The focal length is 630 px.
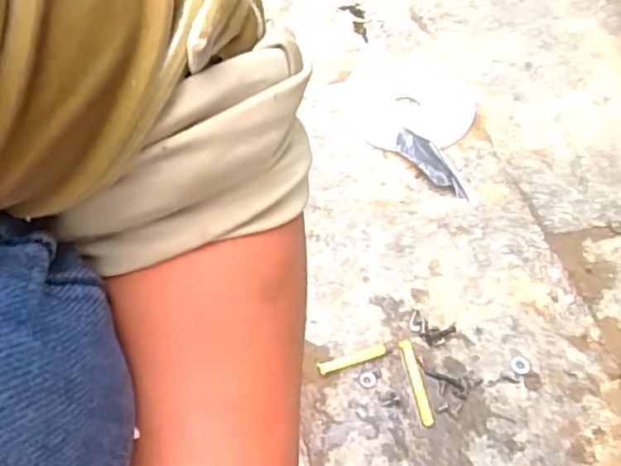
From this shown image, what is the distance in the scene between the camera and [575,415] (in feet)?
1.86

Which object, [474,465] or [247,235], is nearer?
[247,235]

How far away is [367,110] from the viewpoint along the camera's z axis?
0.80 meters

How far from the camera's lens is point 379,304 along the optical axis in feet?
2.06

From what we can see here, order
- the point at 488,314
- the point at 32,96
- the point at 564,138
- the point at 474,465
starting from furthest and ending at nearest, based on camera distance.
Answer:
the point at 564,138 > the point at 488,314 > the point at 474,465 > the point at 32,96

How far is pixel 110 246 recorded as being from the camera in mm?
198

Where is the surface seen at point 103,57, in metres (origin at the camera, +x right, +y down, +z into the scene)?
(-0.049, -0.042, 0.151)

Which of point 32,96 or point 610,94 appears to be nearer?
point 32,96

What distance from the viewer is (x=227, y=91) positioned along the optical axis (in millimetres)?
177

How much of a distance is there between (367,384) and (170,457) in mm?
389

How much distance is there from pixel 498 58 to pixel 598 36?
17.6 cm

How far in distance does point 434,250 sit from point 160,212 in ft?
1.70

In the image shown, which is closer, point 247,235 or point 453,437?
point 247,235

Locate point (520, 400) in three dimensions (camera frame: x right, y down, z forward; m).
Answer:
(0.190, 0.152, 0.573)

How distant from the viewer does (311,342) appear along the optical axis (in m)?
0.60

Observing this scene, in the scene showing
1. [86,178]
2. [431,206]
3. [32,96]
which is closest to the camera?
[32,96]

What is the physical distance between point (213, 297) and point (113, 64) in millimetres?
76

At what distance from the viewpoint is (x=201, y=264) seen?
0.639 feet

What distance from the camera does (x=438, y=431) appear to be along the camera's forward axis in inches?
21.65

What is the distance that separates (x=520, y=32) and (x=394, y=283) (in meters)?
0.51

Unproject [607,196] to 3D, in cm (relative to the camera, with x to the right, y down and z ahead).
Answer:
(34.7, -4.2, 73.9)

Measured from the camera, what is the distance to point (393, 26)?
921 millimetres

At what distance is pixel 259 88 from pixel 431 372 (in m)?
0.45
